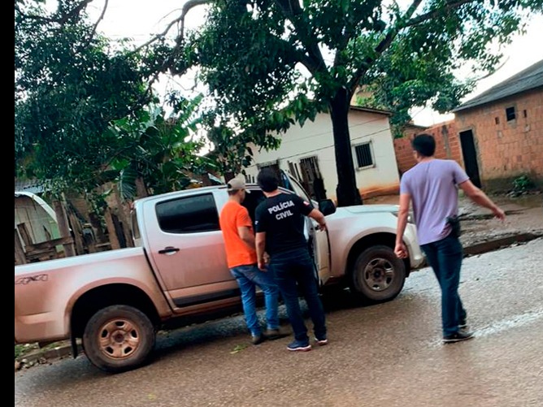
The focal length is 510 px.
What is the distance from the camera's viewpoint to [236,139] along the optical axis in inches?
367

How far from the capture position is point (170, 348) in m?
5.86

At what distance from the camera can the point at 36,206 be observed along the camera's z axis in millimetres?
12060

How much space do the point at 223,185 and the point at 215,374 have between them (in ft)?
6.87

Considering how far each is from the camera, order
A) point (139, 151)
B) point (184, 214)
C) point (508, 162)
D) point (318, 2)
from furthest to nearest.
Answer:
1. point (508, 162)
2. point (139, 151)
3. point (318, 2)
4. point (184, 214)

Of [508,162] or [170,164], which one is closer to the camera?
[170,164]

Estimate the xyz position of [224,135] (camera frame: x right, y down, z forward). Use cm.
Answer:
(-83, -122, 921)

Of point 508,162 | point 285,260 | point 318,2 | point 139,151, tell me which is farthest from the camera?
point 508,162

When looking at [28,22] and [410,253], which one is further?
[28,22]

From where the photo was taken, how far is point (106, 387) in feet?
15.8

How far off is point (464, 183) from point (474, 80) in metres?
19.4

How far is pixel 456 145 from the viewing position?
17034 millimetres

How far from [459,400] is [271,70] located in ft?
20.8

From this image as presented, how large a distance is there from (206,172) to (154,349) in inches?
176

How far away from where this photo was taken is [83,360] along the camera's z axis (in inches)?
239

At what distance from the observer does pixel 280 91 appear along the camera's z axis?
8683 millimetres

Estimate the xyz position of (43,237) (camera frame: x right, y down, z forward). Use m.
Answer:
(-5.01, 0.75, 11.52)

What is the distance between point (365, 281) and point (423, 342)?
145 centimetres

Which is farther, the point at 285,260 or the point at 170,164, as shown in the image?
the point at 170,164

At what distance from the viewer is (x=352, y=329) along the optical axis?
5129mm

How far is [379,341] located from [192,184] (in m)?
5.21

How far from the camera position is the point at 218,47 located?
837 centimetres

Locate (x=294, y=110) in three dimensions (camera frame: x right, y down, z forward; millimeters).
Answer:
(365, -1467, 8007)
